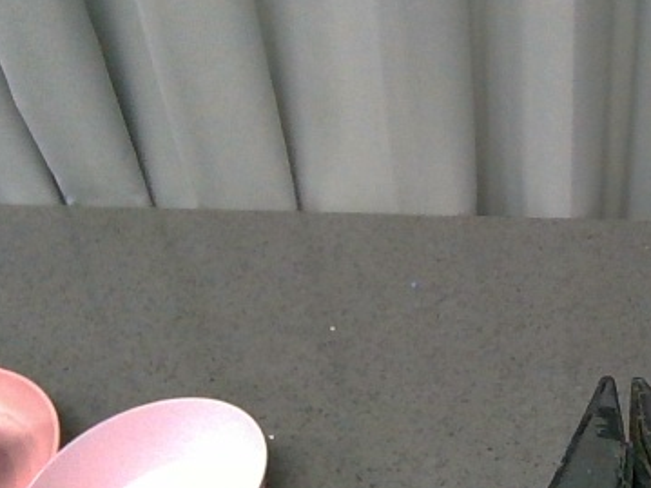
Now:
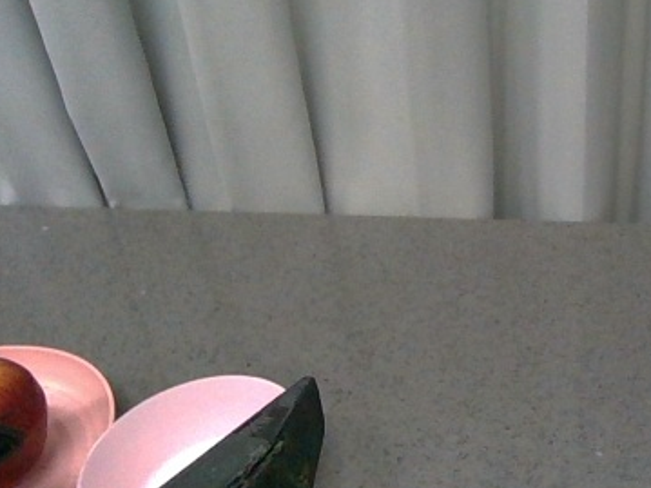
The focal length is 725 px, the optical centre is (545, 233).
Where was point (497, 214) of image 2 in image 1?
[480, 211]
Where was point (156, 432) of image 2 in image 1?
[105, 462]
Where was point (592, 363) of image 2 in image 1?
[580, 375]
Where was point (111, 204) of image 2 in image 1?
[68, 201]
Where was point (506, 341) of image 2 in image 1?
[489, 352]
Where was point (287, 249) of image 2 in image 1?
[256, 250]
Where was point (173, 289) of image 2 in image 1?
[132, 295]
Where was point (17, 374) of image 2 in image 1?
out of view
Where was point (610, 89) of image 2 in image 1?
[598, 79]
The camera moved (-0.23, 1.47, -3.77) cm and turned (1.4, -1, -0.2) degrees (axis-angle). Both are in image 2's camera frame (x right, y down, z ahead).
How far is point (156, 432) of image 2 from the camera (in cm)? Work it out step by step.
Same point in image 1: (105, 462)
Lens distortion: small
Corrected for the turn = (105, 462) rotated by (-1.4, 1, 0.2) degrees = (118, 478)
Shift in y = 478 - 432 = 46 px
Pixels from centre = 478 - 233 = 245 px
Depth = (focal length * move down - pixels from centre * move ahead) / shift = (725 * 1.47 - 245 * (-3.77)) / 46 = (1065.75 - (-923.65)) / 46 = 1989.4 / 46 = 43.2 cm
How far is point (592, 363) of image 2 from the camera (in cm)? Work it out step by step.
Same point in image 1: (580, 375)
Lens distortion: small
Corrected for the turn = (580, 375) rotated by (-1.4, 1, 0.2) degrees = (592, 394)
Shift in y = 394 - 363 = 31 px
Pixels from centre = 394 - 233 = 161 px
Depth = (focal length * move down - pixels from centre * move ahead) / shift = (725 * 1.47 - 161 * (-3.77)) / 31 = (1065.75 - (-606.97)) / 31 = 1672.72 / 31 = 54.0 cm
